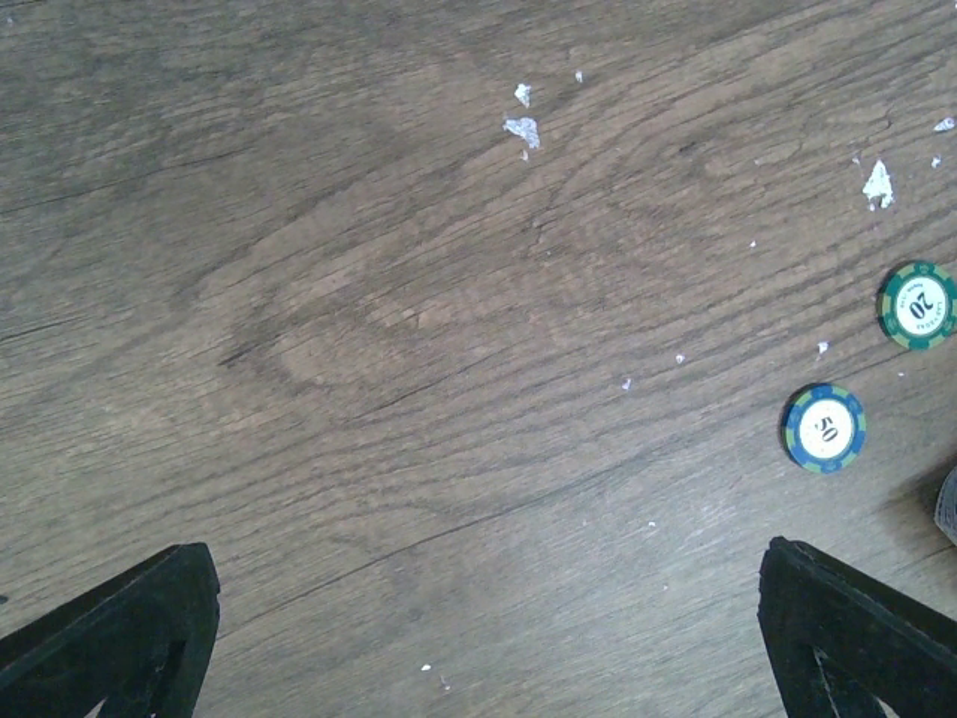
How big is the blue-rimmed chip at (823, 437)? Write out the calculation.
Real span ≈ 3.9 cm
Edge pixels: (823, 385), (823, 471)
Apparent span = 471 - 385 = 86 px
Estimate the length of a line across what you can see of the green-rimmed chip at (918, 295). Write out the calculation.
Real span ≈ 3.9 cm
Edge pixels: (918, 262), (918, 349)
Apparent span = 349 - 262 = 87 px
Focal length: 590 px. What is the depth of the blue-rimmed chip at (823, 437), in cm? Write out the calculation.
Depth = focal length · real span / apparent span = 590 · 3.9 / 86 = 26.8 cm
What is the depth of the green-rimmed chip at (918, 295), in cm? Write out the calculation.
Depth = focal length · real span / apparent span = 590 · 3.9 / 87 = 26.4 cm
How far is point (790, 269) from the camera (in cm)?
25.7
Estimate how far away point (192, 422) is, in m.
0.226
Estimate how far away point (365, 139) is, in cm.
23.0
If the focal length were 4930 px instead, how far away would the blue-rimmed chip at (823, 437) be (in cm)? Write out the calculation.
Depth = focal length · real span / apparent span = 4930 · 3.9 / 86 = 223.6 cm
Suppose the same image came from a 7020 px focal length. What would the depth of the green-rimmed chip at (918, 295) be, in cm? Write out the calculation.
Depth = focal length · real span / apparent span = 7020 · 3.9 / 87 = 314.7 cm
